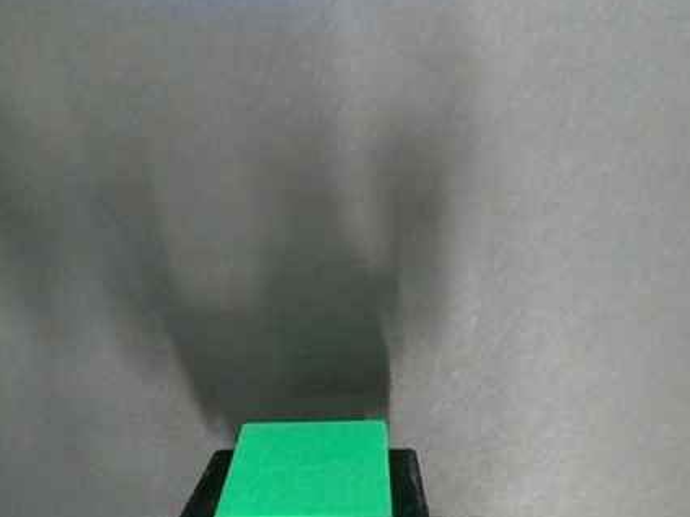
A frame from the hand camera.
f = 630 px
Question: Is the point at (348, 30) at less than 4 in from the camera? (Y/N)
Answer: N

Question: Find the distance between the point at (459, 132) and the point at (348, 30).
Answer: ~1.4 in

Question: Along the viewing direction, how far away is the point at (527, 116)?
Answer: ~5.9 in

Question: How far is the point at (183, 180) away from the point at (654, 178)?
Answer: ~4.5 in

